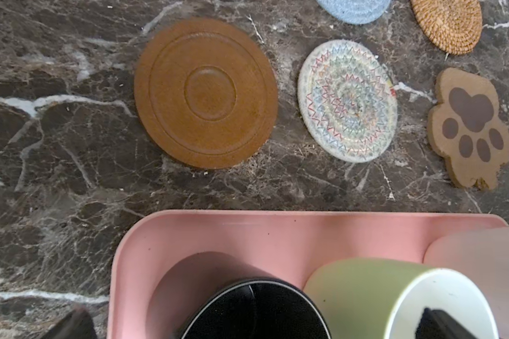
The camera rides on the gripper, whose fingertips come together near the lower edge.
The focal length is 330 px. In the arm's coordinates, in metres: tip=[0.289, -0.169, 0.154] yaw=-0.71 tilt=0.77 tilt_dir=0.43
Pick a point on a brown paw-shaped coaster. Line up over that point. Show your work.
Brown paw-shaped coaster: at (468, 129)
Going straight down, the gripper lands at: (214, 295)
Offset right in the picture ≈ 0.295 m
Offset up in the picture ≈ 0.117 m
Picture right, in the arm's axes = (cos(yaw), sin(yaw)) = (cos(-0.71), sin(-0.71)) = (0.758, -0.652)
Picture up, in the arm's axes = (-sin(yaw), cos(yaw)) = (0.652, 0.758)
Move = offset right × picture right + offset up × picture up = 0.295 × (0.758, -0.652) + 0.117 × (0.652, 0.758) = (0.300, -0.104) m
New position = tip + move = (0.289, -0.169) + (0.300, -0.104) = (0.589, -0.273) m
Distance to move = √(0.300² + (-0.104)²) = 0.318 m
Lined up to begin with (within 0.02 m)? 0.318 ≥ 0.02, so no
